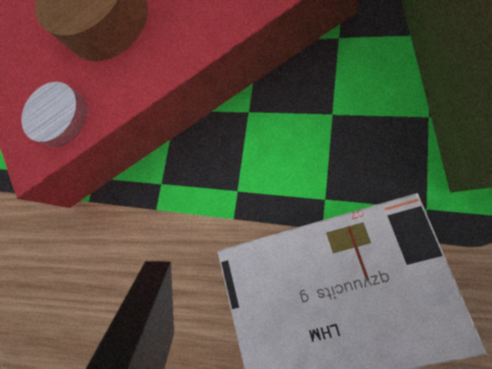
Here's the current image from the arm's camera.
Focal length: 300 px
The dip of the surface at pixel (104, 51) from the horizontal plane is 90°.
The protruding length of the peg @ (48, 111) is 8 millimetres.
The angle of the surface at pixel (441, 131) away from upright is 0°.
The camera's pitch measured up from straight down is 18°.
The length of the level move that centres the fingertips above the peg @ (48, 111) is 166 millimetres.
